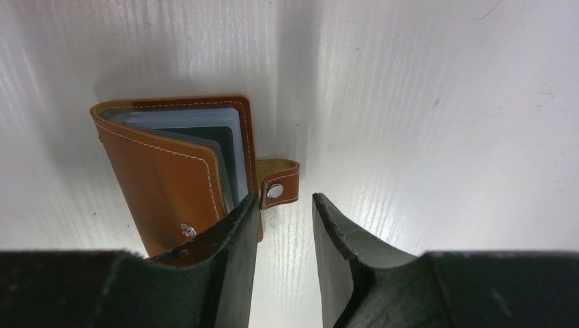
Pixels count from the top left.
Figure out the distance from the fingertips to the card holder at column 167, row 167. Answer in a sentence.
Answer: That's about 58 mm.
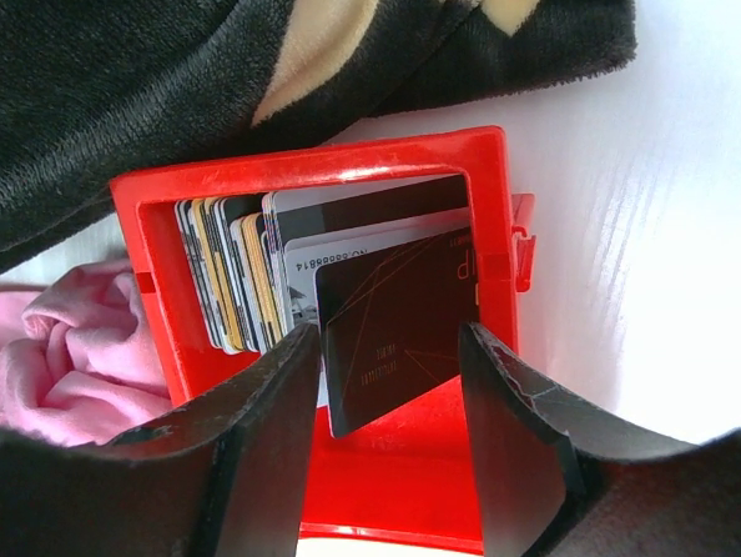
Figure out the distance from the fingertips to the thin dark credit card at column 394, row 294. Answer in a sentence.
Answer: That's about 12 mm.
